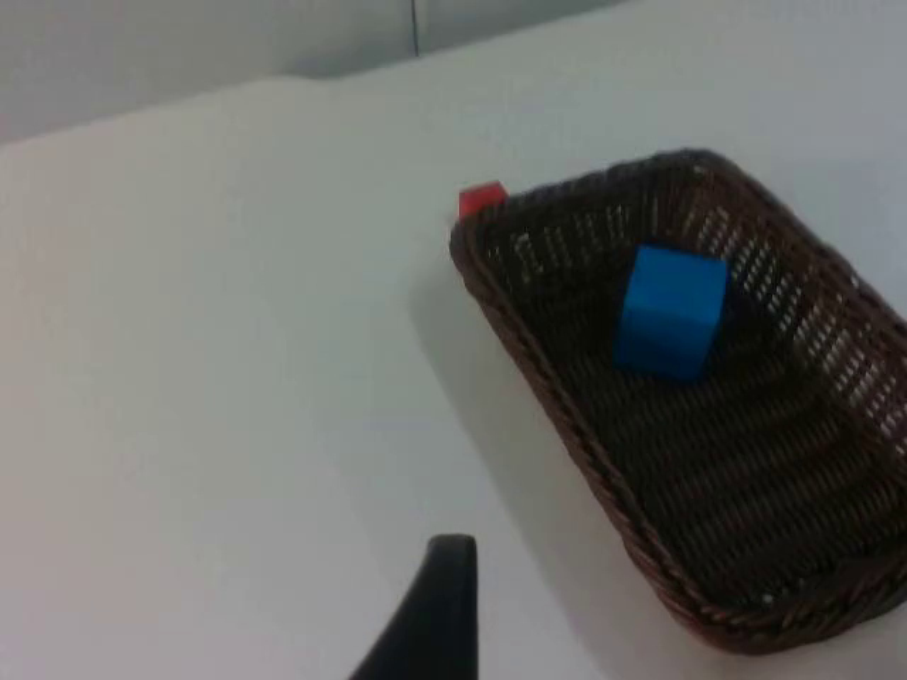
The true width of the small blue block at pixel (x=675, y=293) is 1.9 in.
